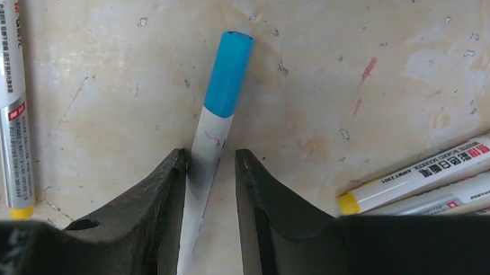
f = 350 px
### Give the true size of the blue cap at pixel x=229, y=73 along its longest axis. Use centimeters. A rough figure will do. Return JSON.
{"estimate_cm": 3}

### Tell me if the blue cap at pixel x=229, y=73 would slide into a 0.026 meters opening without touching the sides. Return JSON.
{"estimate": true}

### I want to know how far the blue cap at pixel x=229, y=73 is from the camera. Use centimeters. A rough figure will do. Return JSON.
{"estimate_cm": 13}

